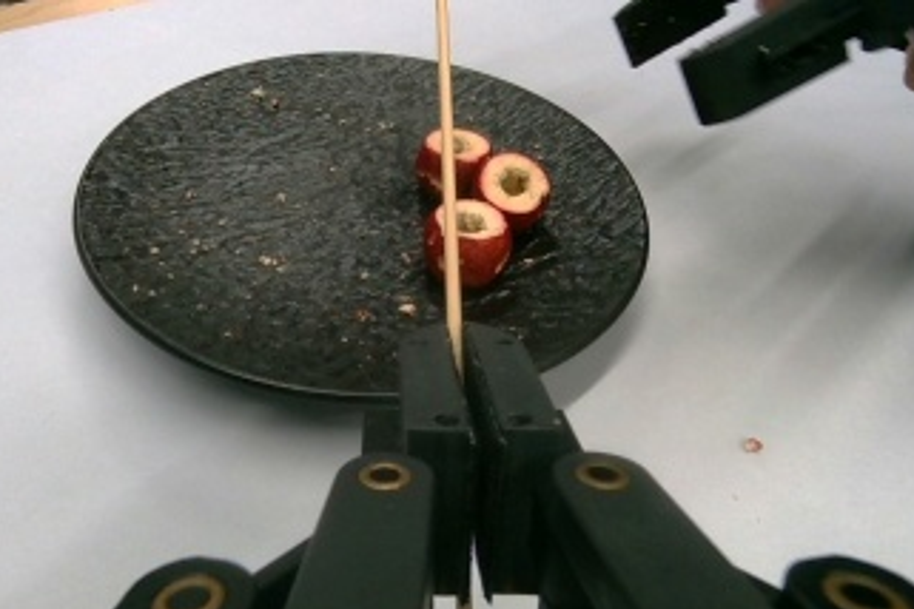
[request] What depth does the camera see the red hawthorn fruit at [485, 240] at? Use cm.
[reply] Roughly 20.3 centimetres
